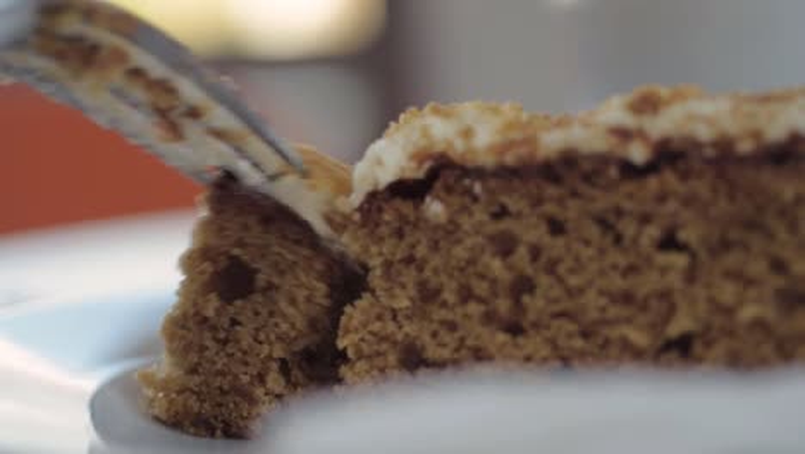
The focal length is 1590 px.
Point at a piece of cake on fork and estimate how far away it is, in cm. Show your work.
Position in the image: (253, 306)
Opposite edges: (195, 434), (322, 159)
Span in the image = √((322 - 195)² + (434 - 159)²) = 303 px
Actual span ≈ 4.2 cm
Depth = focal length × actual span / span in the image = 1590 × 4.2 / 303 = 22.0 cm
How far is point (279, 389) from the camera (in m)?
0.219
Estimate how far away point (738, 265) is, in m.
0.185
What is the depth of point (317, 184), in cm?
21.3
